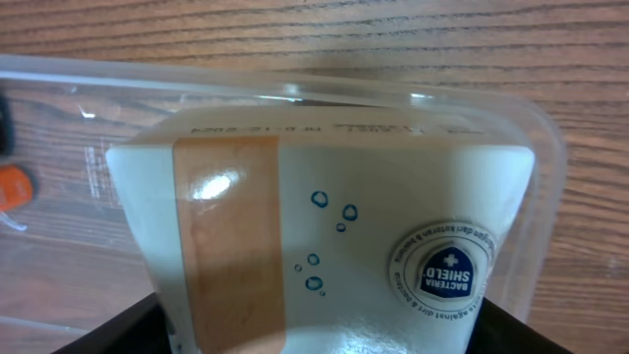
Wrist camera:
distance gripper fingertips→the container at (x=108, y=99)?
17.8cm
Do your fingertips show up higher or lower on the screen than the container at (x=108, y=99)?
lower
